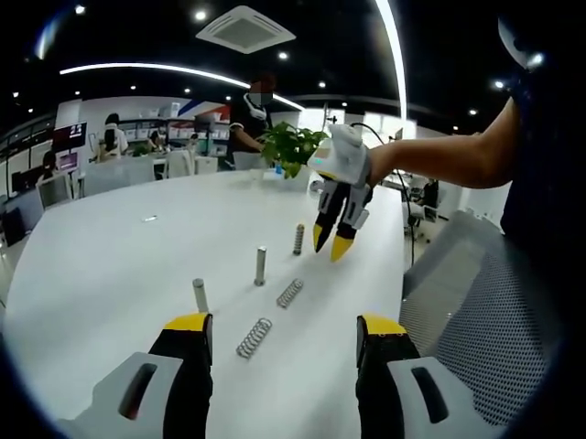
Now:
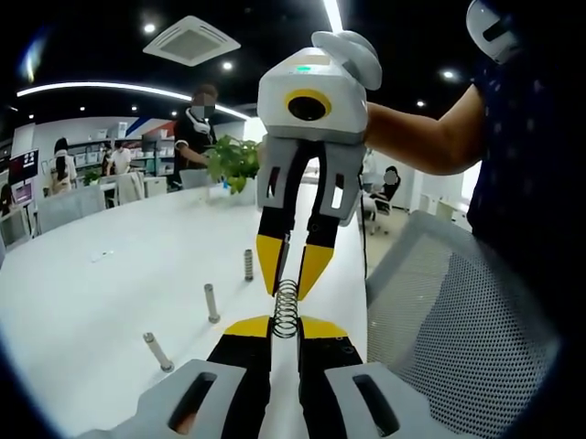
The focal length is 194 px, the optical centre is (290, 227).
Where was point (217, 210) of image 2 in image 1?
[269, 192]
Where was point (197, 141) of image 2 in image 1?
[252, 126]
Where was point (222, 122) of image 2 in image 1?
[279, 110]
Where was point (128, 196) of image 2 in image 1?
[178, 171]
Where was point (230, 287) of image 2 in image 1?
[280, 257]
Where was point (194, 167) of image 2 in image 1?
[248, 151]
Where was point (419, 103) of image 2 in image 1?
[472, 112]
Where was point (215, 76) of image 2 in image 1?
[271, 64]
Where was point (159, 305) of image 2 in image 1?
[207, 263]
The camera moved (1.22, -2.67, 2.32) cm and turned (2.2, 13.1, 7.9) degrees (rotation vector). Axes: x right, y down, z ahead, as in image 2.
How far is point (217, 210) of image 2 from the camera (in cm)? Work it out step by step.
Match in image 1: (269, 192)
Lens distortion: small
Without the rotation = (269, 192) rotated by (-2.2, -13.1, -7.9) degrees = (218, 204)
Parallax in y = 204 - 210 = -6 px, too small to triangulate
Depth by eye ≈ 77.1 cm
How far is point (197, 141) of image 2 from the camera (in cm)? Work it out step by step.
Match in image 1: (252, 126)
Lens distortion: too large to triangulate
Depth by eye ≈ 125.6 cm
